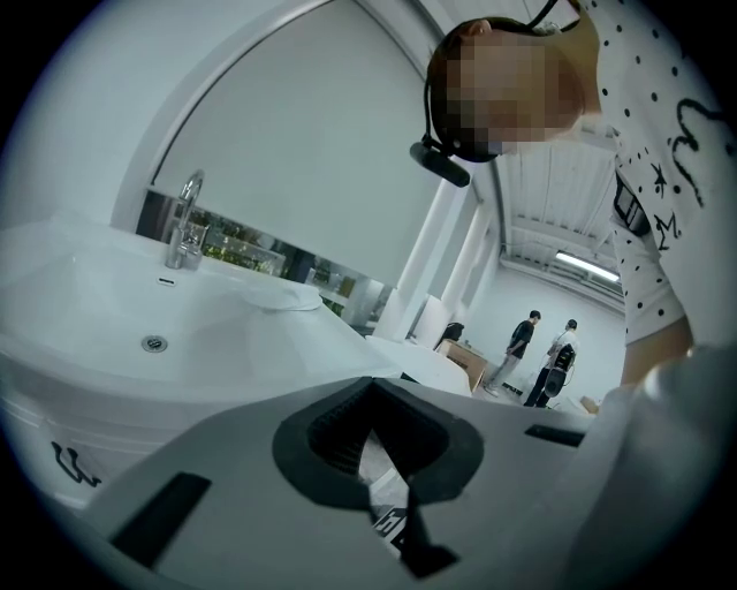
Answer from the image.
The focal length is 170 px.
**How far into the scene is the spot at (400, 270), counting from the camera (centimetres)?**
134.9 centimetres

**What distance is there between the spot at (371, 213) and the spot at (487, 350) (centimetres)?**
395.6 centimetres

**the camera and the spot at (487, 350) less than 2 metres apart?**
no

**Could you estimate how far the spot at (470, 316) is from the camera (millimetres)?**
2920 millimetres

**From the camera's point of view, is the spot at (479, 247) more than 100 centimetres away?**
yes

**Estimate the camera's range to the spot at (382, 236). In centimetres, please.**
110.1 centimetres

